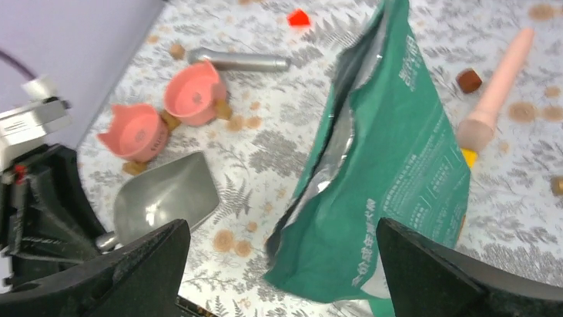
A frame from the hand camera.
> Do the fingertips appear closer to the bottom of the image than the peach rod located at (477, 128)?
Yes.
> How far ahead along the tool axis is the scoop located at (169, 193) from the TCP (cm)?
14.2 cm from the fingertips.
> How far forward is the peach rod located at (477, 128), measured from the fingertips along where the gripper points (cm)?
29.0 cm or so.
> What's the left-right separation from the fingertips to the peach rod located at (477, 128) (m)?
From here, 0.281 m right.
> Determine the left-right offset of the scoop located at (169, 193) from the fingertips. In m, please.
Around 0.125 m left.
